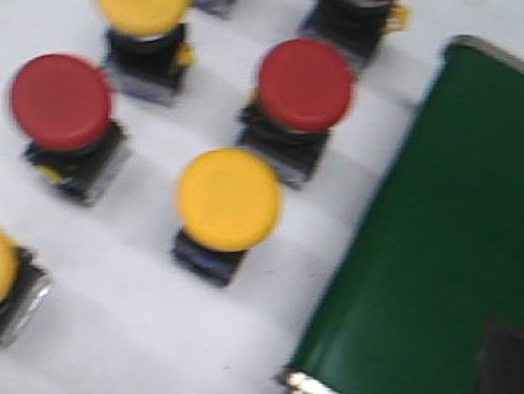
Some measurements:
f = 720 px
A straight line from the yellow button at (229, 189) to the red button at (60, 94) would be 7.0 cm long.
A gripper closing on the red button at (60, 94) needs an opening of about 3.5 cm.
From the image, the width of the yellow button at (229, 189) is estimated at 3.7 cm.
In camera coordinates, the yellow button at (229, 189) has a depth of 25.5 cm.
